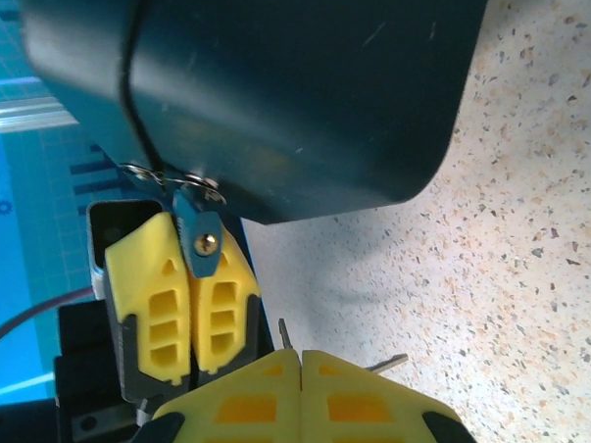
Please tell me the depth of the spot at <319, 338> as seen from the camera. The spot at <319, 338> sits about 40.5 cm away.
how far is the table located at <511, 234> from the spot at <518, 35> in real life Looks like 6.5 cm.
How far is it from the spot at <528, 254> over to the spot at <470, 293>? Roughly 3.8 cm in a straight line.
